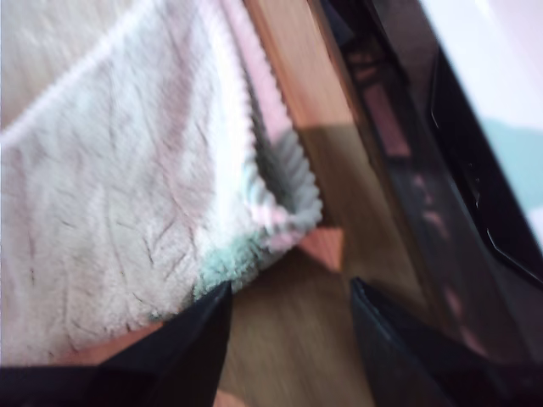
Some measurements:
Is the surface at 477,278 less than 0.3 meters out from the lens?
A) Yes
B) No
B
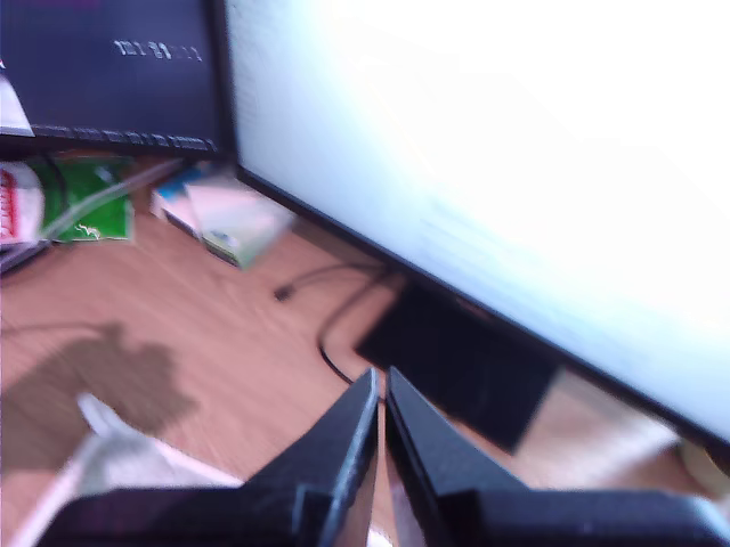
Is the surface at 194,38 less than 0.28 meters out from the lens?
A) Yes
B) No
B
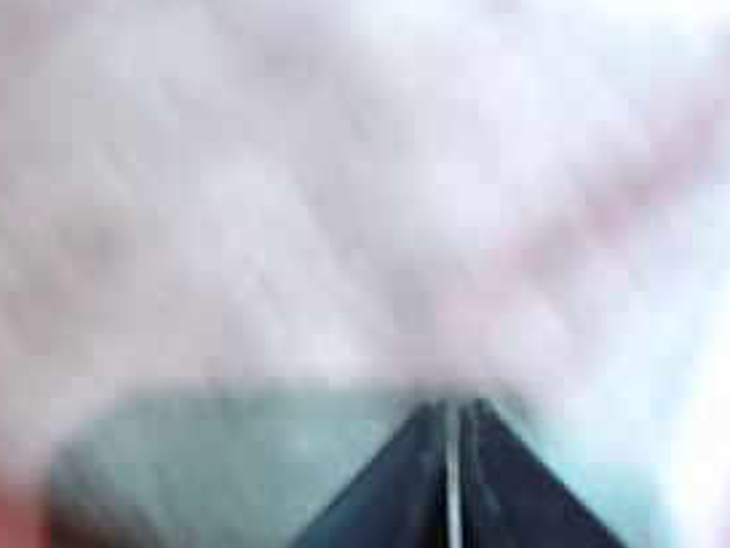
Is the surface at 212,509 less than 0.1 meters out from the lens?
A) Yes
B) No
B
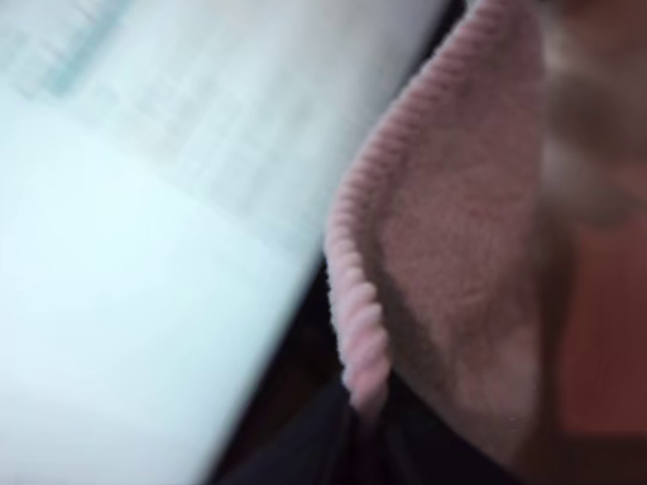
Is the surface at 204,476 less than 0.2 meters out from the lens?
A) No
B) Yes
A
